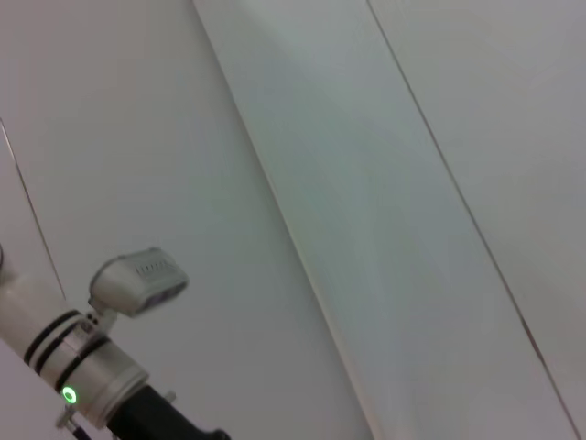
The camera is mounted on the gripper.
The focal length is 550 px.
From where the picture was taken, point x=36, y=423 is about 0.76m away.
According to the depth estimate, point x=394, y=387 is 0.91m from the camera.
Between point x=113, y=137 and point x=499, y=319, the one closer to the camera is point x=499, y=319.
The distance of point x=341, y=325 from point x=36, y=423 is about 0.50m.
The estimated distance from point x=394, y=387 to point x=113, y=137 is 0.62m.
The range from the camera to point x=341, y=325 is 1.00m.
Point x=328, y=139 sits 0.90m from the camera.
